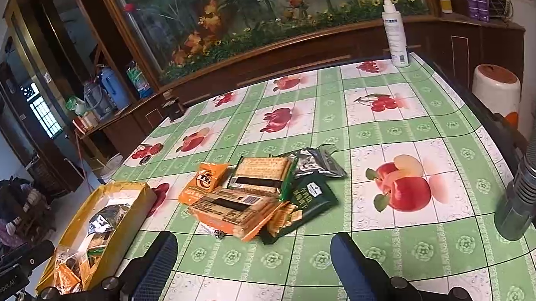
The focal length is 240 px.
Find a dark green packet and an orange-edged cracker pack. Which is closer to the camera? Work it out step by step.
Dark green packet: at (312, 196), depth: about 25.3 cm
Orange-edged cracker pack: at (206, 180), depth: about 36.7 cm
Depths: 25.3 < 36.7
Closer to the camera: dark green packet
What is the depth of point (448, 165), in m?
0.220
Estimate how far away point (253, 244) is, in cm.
26.0
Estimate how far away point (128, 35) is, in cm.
125.1
